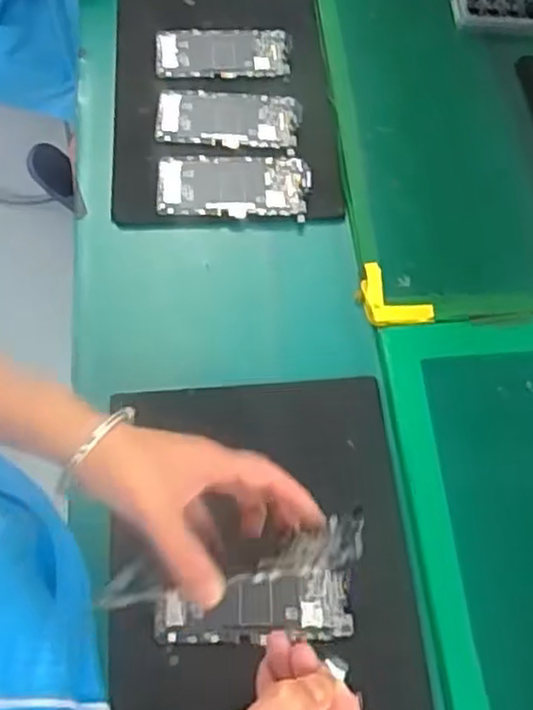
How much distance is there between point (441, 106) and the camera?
2.746ft

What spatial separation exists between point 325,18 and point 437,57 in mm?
149

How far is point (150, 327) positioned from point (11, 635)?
37.2 cm

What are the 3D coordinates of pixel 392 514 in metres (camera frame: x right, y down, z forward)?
(0.108, 0.127, 0.677)

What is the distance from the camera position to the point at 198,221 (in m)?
0.77

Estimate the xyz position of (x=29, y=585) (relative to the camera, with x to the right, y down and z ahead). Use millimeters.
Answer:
(-135, 124, 465)

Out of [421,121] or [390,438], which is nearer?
[390,438]

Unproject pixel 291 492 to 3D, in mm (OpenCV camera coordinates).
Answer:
(16, 78, 481)

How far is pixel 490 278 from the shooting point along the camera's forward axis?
2.492ft

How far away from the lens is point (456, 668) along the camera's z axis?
2.199 feet

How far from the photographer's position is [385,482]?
68.1 centimetres

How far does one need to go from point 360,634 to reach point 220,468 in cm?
26.4

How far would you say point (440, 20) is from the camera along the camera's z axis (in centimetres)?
86.8

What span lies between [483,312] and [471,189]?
0.15 m

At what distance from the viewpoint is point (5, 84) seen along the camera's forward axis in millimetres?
997

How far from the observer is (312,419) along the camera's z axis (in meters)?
0.70

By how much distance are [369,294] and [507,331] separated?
0.14 meters

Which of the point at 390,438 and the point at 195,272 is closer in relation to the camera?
the point at 390,438

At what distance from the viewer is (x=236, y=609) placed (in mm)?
649

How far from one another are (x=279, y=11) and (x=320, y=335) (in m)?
0.42
